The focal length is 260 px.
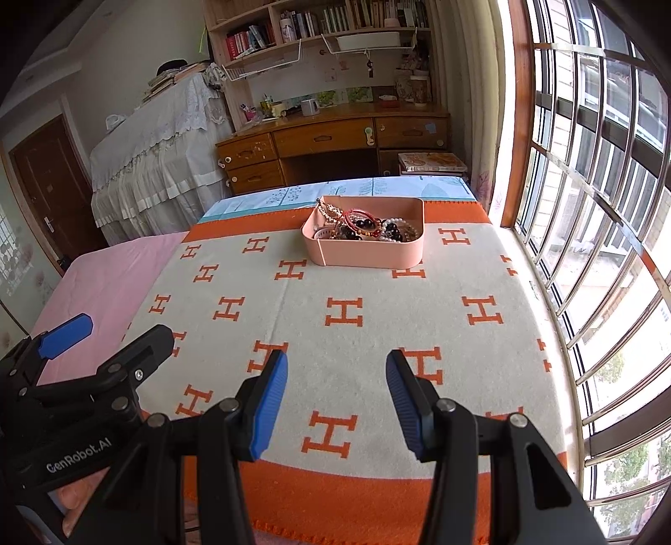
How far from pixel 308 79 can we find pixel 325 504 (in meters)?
1.860

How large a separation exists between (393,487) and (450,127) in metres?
1.247

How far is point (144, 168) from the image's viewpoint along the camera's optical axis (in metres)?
1.173

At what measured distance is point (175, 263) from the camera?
480mm

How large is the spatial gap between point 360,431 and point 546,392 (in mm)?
208

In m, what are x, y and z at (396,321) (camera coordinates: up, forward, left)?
(-0.039, 0.296, -0.071)

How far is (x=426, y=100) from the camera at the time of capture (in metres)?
0.984

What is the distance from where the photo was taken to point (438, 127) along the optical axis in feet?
3.010

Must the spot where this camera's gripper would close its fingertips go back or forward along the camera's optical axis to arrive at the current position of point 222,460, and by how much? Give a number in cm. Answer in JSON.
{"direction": "back", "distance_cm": 7.7}

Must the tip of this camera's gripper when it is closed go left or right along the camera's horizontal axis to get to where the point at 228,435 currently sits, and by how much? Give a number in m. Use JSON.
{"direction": "left", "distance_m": 0.034}

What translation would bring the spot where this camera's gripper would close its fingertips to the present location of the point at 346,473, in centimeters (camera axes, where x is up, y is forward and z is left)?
(-13.2, 6.2, -0.8)

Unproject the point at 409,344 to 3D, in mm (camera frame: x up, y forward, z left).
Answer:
(-62, 272, -82)

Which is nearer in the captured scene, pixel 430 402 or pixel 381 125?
pixel 430 402

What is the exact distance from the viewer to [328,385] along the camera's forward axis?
0.256 m

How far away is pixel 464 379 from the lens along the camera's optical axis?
0.231 m

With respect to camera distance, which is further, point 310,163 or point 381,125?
point 310,163

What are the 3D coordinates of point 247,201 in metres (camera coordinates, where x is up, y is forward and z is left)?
(0.227, 0.611, 0.230)

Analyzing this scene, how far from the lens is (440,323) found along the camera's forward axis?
0.927 feet

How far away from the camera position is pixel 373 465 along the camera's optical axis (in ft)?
0.629

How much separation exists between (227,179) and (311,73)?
0.877m

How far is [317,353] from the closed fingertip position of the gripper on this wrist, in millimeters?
162

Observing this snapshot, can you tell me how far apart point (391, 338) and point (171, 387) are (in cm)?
29.7

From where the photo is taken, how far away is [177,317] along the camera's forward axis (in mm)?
365

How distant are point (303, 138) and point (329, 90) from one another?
0.582 metres

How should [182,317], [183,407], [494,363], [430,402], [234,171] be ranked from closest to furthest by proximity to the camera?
1. [430,402]
2. [494,363]
3. [183,407]
4. [182,317]
5. [234,171]

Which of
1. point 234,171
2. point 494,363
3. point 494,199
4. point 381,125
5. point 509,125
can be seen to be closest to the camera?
point 494,363

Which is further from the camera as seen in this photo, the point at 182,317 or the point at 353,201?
the point at 353,201
